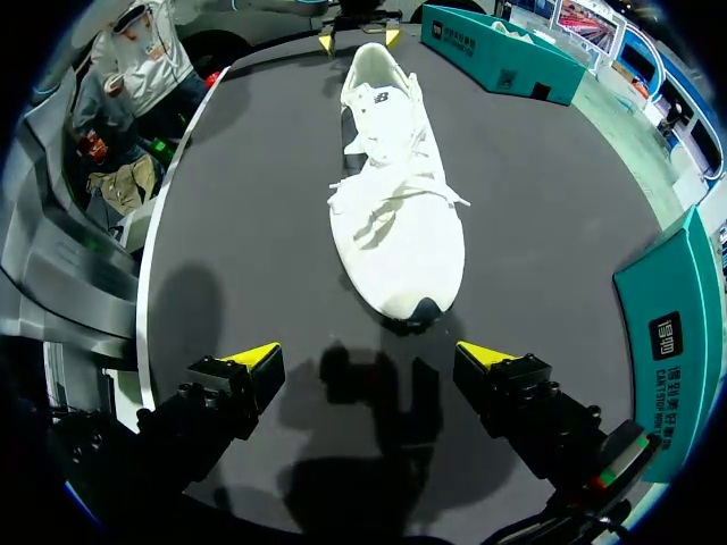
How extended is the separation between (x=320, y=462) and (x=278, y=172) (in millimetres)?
326

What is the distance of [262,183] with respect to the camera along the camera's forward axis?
0.273m

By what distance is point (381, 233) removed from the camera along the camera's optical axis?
168mm

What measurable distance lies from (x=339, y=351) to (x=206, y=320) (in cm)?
15.0

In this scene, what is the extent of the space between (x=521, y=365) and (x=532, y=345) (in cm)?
15.6

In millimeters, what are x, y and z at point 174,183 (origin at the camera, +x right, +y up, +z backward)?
(-339, 136, -302)

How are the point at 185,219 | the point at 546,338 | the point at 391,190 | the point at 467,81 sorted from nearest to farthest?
the point at 391,190
the point at 546,338
the point at 185,219
the point at 467,81

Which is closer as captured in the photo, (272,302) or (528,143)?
(272,302)

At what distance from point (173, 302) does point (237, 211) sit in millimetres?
142

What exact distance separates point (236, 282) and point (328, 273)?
0.331ft

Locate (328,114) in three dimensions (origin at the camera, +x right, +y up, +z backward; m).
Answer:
(-0.062, 0.230, -0.323)

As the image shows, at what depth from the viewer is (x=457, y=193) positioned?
0.249m

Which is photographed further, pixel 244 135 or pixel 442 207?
pixel 244 135

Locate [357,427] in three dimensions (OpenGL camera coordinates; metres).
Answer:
(-0.010, -0.140, -0.167)

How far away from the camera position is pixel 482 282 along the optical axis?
20.9cm

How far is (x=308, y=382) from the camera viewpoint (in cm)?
18.4

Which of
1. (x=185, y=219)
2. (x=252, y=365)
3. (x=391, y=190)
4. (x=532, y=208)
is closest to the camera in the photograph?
(x=252, y=365)

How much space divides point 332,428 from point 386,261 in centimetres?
14.9

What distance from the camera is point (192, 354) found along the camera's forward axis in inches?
7.66

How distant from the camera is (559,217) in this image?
0.233m

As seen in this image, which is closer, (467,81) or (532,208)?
(532,208)

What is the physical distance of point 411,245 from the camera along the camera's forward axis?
0.161 meters

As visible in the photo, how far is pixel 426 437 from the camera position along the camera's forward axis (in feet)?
0.523
